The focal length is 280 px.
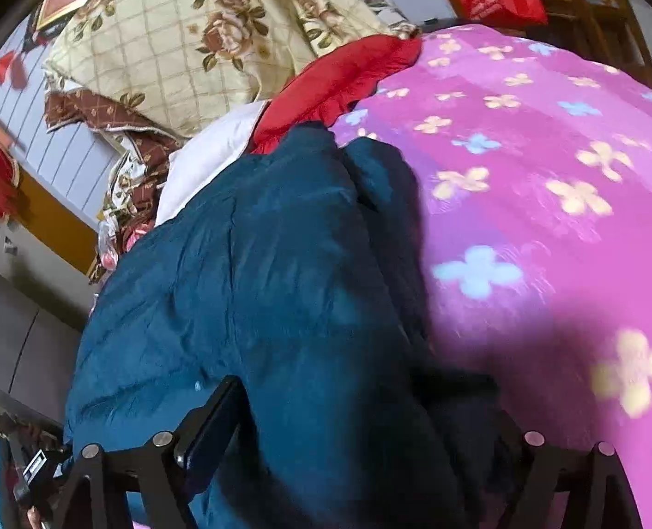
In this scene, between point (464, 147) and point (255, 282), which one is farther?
point (464, 147)

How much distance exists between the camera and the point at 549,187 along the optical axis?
0.132m

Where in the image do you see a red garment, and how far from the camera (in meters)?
[339, 87], 0.406 meters

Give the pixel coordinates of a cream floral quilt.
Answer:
(210, 36)

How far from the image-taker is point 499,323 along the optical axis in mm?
110

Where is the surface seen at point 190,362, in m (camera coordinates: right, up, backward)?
(-0.068, -0.047, -0.125)

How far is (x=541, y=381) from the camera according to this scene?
84mm

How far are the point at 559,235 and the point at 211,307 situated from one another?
0.586 ft

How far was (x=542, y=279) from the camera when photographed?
0.108 meters

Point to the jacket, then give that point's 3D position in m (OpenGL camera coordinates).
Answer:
[256, 276], at (-0.028, -0.004, -0.112)

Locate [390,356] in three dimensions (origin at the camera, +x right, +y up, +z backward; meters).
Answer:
(0.019, -0.028, -0.081)

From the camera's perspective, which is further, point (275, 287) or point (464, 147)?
point (464, 147)

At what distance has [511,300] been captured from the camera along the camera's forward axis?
0.112 meters

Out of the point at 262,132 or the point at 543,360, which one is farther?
the point at 262,132

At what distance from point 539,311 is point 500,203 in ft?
0.247

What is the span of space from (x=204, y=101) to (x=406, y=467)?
3.266 feet

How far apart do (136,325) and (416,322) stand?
0.531 feet

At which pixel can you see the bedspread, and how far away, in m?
(547,216), 0.123 m

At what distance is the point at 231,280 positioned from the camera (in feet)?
0.393

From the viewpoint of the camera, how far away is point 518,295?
0.366 ft

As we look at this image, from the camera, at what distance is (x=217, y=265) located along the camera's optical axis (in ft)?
0.424
